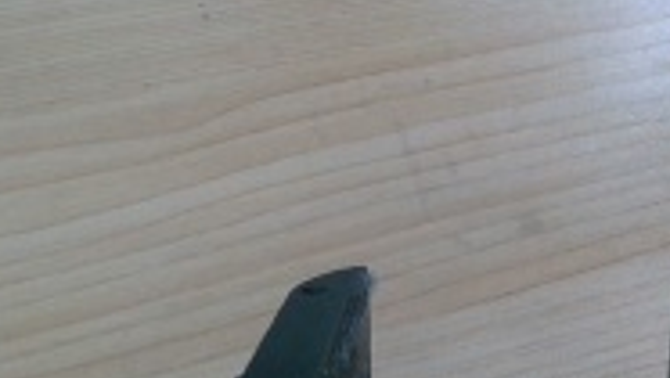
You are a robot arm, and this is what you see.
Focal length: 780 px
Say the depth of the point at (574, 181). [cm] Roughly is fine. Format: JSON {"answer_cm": 18}
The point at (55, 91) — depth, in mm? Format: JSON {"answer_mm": 216}
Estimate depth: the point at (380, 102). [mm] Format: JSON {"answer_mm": 202}
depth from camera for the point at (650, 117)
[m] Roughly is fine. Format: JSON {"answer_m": 0.19}
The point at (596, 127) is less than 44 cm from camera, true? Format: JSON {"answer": true}
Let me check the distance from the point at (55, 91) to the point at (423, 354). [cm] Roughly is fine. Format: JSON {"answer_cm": 12}
